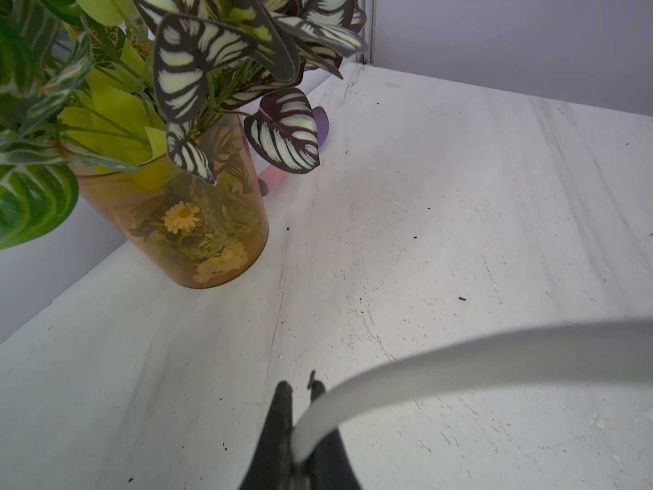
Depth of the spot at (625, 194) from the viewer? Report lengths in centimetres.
34.3 centimetres
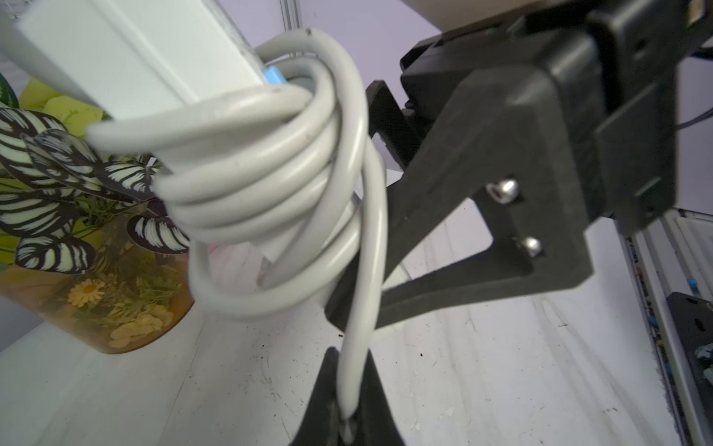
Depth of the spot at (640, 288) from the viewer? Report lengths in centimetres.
33.8 centimetres
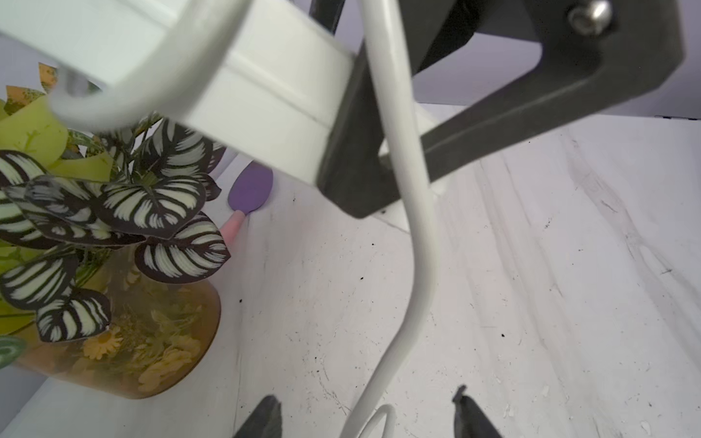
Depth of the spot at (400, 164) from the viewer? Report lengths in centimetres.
6.8 centimetres
